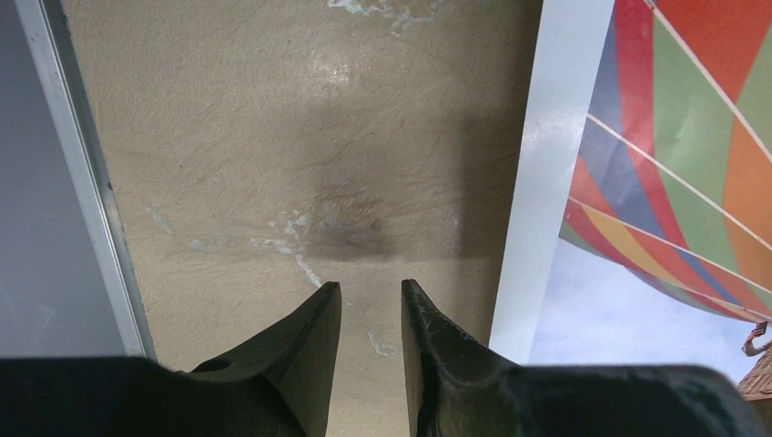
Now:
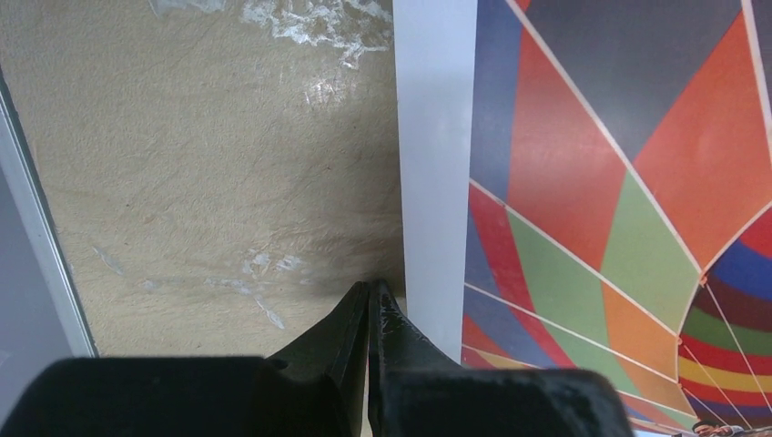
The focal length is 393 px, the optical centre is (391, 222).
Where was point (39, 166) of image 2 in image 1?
[100, 126]
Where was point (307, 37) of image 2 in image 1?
[359, 7]
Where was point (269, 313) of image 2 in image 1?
[308, 272]
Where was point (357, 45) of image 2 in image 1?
[406, 15]
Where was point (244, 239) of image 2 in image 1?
[289, 201]
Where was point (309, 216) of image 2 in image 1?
[351, 179]
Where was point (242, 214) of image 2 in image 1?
[289, 176]
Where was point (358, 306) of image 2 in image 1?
on the gripper
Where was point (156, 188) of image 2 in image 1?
[208, 150]
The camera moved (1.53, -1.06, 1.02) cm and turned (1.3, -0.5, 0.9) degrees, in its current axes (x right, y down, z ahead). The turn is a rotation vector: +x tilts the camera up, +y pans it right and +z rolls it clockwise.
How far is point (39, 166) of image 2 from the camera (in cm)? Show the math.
In image 1: (100, 126)
Lens distortion: small
Without the rotation = (100, 126) rotated by (-1.3, 0.5, -0.9) degrees = (105, 140)
Parallax in x = 105 - 39 = 66 px
Pixels from centre = 105 - 391 = -286 px
Depth = (focal length * move right - pixels from centre * move ahead) / parallax = (393 * 1.53 - (-286) * 1.02) / 66 = (601.29 - (-291.72)) / 66 = 893.01 / 66 = 13.5 cm
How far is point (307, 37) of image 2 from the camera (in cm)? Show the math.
In image 1: (359, 7)
Lens distortion: small
Without the rotation = (359, 7) rotated by (-1.3, 0.5, -0.9) degrees = (360, 19)
Parallax in x = 360 - 307 = 53 px
Pixels from centre = 360 - 391 = -31 px
Depth = (focal length * move right - pixels from centre * move ahead) / parallax = (393 * 1.53 - (-31) * 1.02) / 53 = (601.29 - (-31.62)) / 53 = 632.91 / 53 = 11.9 cm
